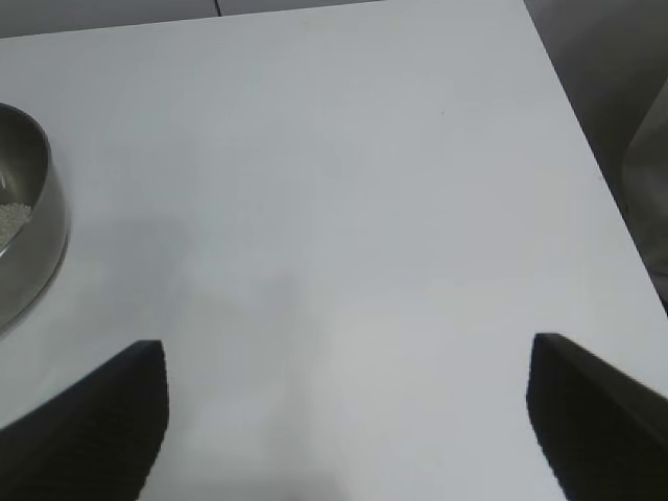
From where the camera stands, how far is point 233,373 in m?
0.34

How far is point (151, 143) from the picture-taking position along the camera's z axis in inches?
18.54

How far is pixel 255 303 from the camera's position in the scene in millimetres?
366

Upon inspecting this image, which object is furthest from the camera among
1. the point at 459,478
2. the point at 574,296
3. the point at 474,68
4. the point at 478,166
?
the point at 474,68

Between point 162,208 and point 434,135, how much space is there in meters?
0.24

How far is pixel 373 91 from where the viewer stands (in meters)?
0.51

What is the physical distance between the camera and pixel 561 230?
399 mm

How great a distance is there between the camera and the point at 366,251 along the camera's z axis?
0.39m

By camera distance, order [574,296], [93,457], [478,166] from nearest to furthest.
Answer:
[93,457] < [574,296] < [478,166]

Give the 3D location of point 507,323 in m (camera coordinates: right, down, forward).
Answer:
(0.111, 0.055, 0.352)

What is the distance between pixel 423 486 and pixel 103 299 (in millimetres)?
241

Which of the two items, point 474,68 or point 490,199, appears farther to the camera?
point 474,68

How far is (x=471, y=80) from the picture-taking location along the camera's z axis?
51.6cm

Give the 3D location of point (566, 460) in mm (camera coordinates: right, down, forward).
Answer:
(45, 43, 106)

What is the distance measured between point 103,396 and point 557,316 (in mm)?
321

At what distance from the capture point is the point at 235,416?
1.044ft

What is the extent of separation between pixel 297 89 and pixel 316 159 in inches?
3.92

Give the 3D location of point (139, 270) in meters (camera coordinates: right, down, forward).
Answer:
(-0.142, 0.023, 0.386)

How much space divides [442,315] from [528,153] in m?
0.18

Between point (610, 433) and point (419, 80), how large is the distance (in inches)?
18.41

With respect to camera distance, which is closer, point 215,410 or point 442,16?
point 215,410

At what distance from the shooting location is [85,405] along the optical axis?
3.52 inches

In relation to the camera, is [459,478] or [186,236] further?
[186,236]
